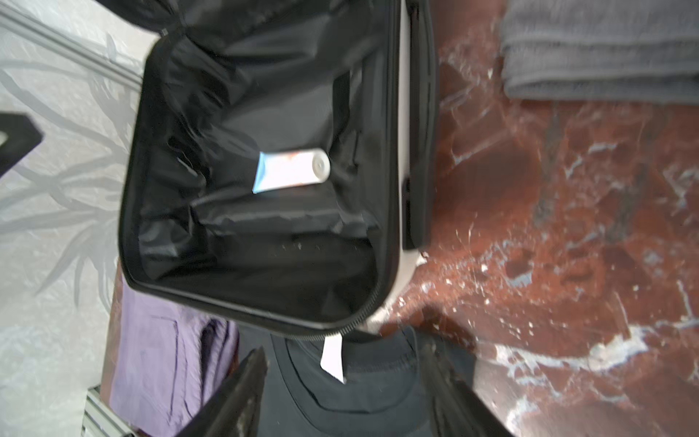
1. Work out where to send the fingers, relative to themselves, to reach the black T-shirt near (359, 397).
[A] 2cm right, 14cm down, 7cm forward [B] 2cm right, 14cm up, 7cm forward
A
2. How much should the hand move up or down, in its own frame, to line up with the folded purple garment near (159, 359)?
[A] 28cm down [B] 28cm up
A
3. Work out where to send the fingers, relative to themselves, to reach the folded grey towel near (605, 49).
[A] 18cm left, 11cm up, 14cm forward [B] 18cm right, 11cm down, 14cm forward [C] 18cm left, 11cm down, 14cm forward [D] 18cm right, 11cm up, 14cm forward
D
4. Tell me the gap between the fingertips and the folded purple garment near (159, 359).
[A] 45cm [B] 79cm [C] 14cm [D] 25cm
A
